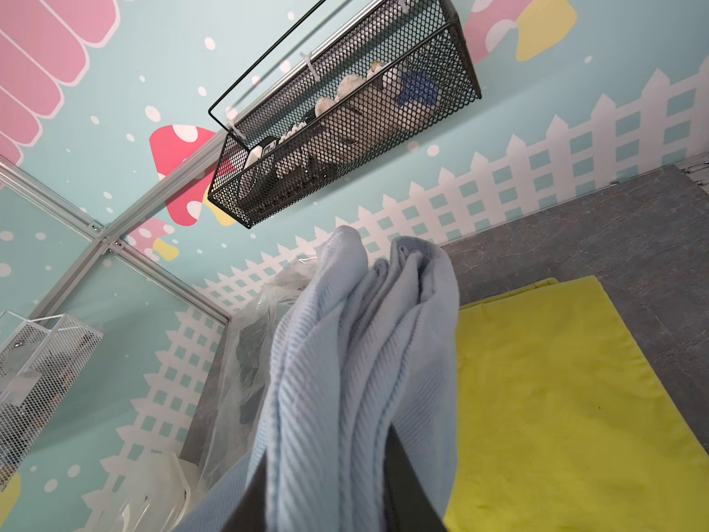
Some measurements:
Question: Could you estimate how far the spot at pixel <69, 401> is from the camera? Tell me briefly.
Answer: In this image, the depth of the spot at pixel <69, 401> is roughly 613 millimetres.

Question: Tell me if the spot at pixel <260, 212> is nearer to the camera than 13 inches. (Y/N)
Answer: N

